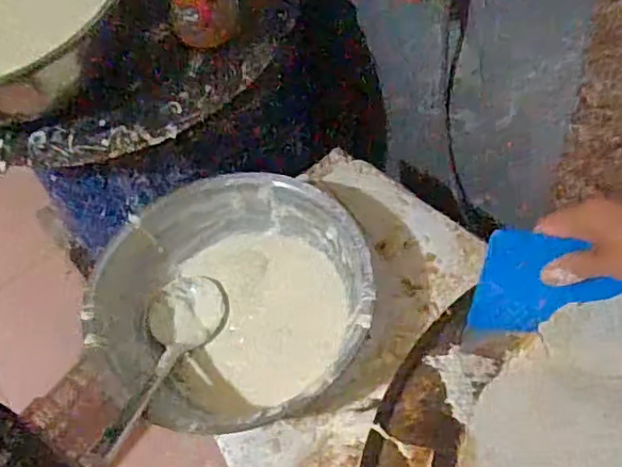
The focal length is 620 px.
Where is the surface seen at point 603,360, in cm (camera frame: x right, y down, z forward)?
(23.0, 10.0, 48.6)

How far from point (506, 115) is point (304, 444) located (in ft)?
1.817

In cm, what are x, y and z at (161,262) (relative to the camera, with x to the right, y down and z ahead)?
(-22.6, 4.4, 93.4)

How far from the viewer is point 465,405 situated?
490 mm

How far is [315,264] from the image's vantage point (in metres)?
0.897

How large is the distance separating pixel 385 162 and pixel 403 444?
0.808m

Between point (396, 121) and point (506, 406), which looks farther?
point (396, 121)

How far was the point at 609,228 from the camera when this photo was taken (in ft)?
1.529

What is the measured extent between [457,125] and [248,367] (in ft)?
1.744

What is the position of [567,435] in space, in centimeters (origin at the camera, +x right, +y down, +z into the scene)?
(19.1, 15.0, 46.1)

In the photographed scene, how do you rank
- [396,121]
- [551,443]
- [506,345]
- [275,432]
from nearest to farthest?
[551,443] → [506,345] → [275,432] → [396,121]

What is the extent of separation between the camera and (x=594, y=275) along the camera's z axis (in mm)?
476

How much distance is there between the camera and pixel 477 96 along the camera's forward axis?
0.966 meters

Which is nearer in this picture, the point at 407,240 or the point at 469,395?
the point at 469,395

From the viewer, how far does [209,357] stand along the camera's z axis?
86.1 centimetres

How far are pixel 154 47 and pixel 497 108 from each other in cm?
50.9

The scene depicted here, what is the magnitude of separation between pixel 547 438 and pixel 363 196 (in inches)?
22.10

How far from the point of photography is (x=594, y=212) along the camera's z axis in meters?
0.467

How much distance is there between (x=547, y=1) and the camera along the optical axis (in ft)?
2.437

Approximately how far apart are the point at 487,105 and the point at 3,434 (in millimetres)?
1282

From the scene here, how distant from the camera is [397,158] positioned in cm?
120.8

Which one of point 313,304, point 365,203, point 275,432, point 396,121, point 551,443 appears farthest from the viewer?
point 396,121

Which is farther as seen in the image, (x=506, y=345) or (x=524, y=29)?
(x=524, y=29)
